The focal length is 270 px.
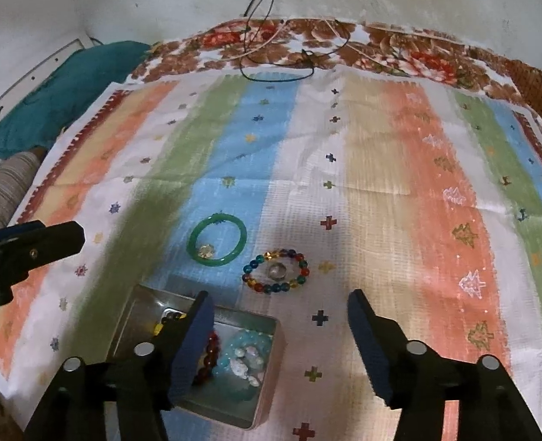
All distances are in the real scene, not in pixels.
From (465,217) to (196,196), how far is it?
380mm

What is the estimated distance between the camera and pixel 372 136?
1.343 ft

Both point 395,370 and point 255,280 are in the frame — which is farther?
point 255,280

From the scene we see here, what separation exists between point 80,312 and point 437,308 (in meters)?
0.428

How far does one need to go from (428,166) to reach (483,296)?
0.213 meters

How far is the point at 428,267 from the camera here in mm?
264

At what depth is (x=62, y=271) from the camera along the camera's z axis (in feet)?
1.018

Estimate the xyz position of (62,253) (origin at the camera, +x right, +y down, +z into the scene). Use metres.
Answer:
(-0.114, 0.016, 0.111)

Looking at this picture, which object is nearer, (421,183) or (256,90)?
(421,183)

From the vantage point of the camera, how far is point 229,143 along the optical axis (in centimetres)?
43.6

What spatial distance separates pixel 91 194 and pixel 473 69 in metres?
1.018

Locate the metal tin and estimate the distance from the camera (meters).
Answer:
[269, 383], 0.183 meters

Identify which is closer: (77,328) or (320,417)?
(320,417)

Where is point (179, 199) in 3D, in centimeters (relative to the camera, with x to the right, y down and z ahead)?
(-13.2, -3.1, 37.1)

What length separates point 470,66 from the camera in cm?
53.3

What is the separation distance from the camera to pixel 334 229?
1.004ft

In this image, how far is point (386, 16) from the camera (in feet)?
2.061

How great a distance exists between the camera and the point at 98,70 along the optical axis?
0.650 metres

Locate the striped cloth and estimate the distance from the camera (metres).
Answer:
(372, 166), 0.363 metres
